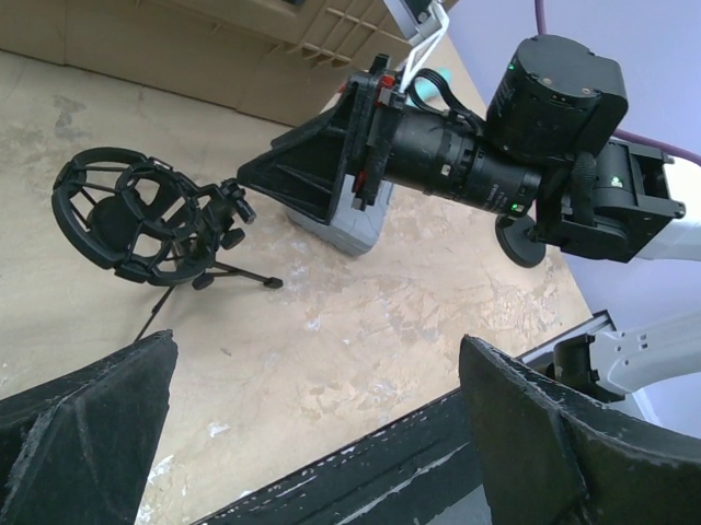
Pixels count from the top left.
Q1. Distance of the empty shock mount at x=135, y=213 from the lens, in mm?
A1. 258 mm.

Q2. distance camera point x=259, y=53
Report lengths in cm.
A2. 51.4 cm.

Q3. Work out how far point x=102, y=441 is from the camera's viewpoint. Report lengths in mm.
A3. 98 mm.

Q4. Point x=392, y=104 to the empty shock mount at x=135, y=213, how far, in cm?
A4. 16.3 cm.

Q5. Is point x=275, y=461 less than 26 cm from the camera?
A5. No.

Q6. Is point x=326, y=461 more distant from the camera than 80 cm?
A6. No.

